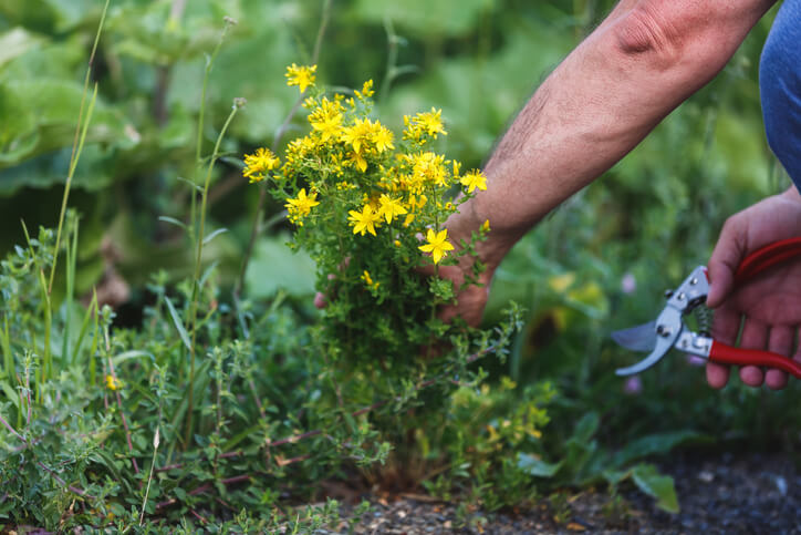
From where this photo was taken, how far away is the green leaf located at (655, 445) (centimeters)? Roughly 114.0 cm.
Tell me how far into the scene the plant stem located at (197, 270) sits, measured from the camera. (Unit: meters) Approximately 0.914 m.
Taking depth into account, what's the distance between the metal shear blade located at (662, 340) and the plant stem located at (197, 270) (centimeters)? Looks like 39.4 cm.
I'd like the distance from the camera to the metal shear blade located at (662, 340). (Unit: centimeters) Roughly 103.5 cm from the viewpoint.
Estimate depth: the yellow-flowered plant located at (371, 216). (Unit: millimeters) I'd estimate 849 mm.
